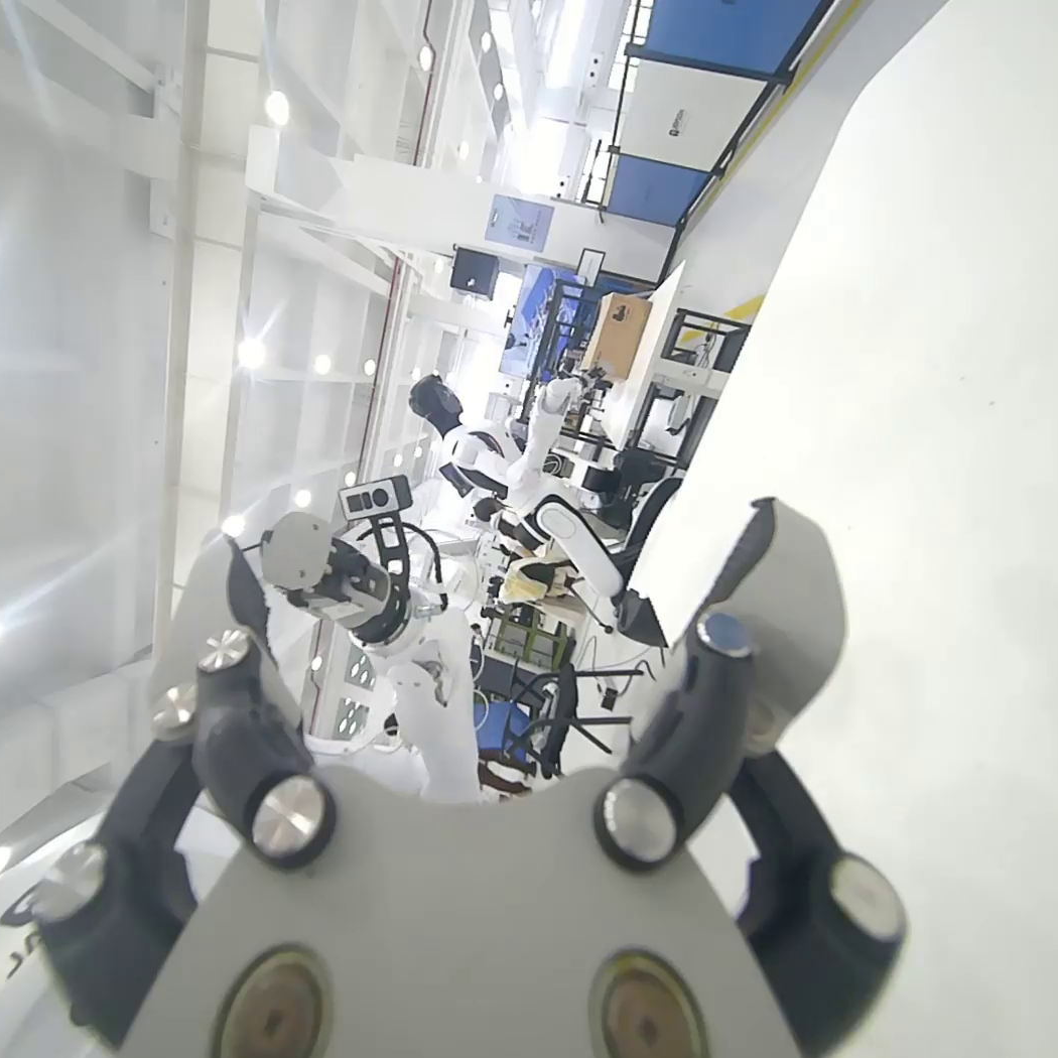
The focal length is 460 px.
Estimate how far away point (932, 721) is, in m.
0.19
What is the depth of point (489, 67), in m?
5.16
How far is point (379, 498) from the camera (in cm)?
43.5
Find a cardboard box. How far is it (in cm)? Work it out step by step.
Position in the image: (622, 315)
Endpoints: (604, 371), (628, 295)
Apparent span = sqrt((628 - 604)^2 + (371 - 295)^2) = 80 px
Physical span ≈ 28.1 cm
Depth = focal length * physical span / apparent span = 460 * 28.1 / 80 = 161.6 cm
